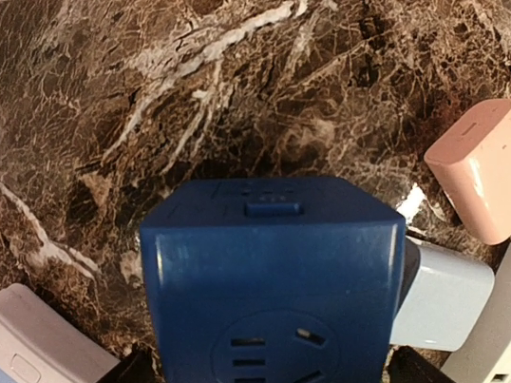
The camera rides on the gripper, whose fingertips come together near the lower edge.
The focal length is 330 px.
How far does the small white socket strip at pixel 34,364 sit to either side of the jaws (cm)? 10.3 centimeters left.
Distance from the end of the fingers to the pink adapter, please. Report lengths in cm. 9.9 centimeters.
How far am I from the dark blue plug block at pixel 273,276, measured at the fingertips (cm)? 4.7 centimeters.
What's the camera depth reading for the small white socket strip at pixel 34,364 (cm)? 10.2 centimeters.
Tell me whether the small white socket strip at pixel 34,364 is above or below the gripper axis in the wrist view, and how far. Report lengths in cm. 2.0 centimeters down.
